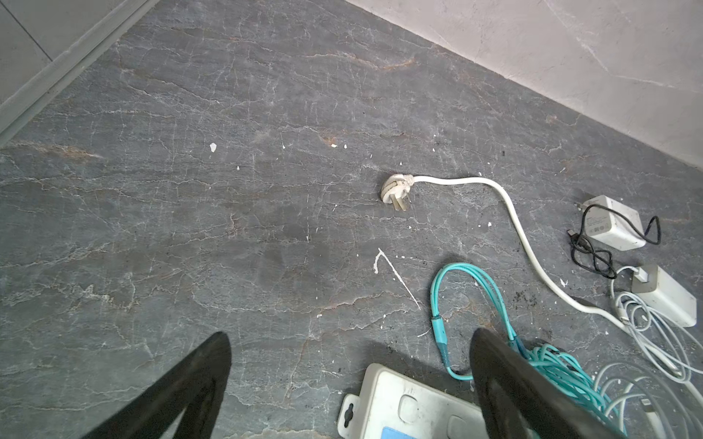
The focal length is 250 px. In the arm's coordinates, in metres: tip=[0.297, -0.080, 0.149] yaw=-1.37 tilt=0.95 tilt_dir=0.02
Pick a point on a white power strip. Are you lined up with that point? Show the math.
White power strip: at (399, 409)
Spot straight below the gripper: (310, 344)
Offset right in the image ≈ 0.065 m
Offset up in the image ≈ -0.041 m
Image right, in the arm's axes = (cos(yaw), sin(yaw)) = (cos(-1.37), sin(-1.37)) = (0.199, -0.980)
Image up, in the arm's axes = (-sin(yaw), cos(yaw)) = (0.980, 0.199)
Move = offset right * image right + offset up * image up = 0.065 * (0.199, -0.980) + (-0.041) * (0.980, 0.199) = (-0.027, -0.072) m
Target = tip + move = (0.297, -0.080) + (-0.027, -0.072) = (0.270, -0.152) m
Distance to move = sqrt((-0.027)^2 + (-0.072)^2) = 0.077 m
Lined up (within 0.02 m)? 0.077 >= 0.02, so no
